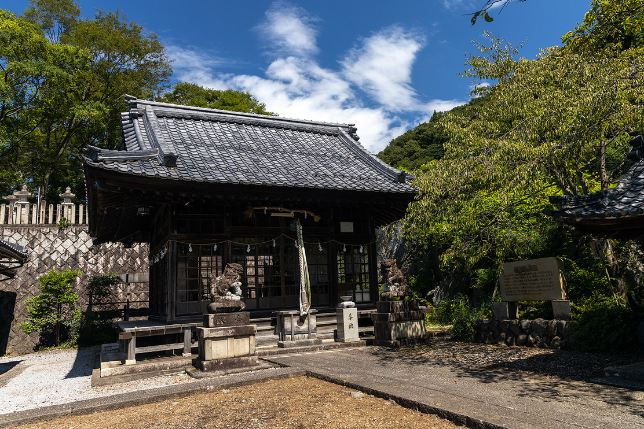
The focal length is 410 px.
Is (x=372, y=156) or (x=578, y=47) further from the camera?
(x=372, y=156)

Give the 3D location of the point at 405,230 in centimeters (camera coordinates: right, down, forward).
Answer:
(179, 36, 892)

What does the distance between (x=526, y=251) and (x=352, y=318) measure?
14.1 feet

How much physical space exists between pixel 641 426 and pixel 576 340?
462 cm

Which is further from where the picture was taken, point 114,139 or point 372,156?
point 114,139

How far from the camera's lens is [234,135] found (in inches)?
494

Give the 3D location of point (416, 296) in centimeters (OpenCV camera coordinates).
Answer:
(371, 325, 1630)

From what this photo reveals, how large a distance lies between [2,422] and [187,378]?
2931 millimetres

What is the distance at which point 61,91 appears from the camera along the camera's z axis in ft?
65.2

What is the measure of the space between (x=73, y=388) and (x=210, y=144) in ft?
21.5

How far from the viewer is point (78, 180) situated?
25.0 metres

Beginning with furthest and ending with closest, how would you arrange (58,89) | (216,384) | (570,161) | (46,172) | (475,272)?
1. (46,172)
2. (58,89)
3. (475,272)
4. (570,161)
5. (216,384)

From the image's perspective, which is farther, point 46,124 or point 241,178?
point 46,124

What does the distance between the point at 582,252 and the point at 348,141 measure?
7593 millimetres

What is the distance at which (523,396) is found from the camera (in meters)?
5.05

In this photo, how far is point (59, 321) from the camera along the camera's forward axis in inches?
542

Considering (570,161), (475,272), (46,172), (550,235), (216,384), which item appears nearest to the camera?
(216,384)

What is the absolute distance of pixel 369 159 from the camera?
12.7 meters

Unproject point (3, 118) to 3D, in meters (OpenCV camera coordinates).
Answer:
(-15.50, -4.66, 20.21)

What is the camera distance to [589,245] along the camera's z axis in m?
10.4

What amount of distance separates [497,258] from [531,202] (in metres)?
2.68

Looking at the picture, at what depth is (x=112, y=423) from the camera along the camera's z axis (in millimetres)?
4843

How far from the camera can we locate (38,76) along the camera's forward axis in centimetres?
1889
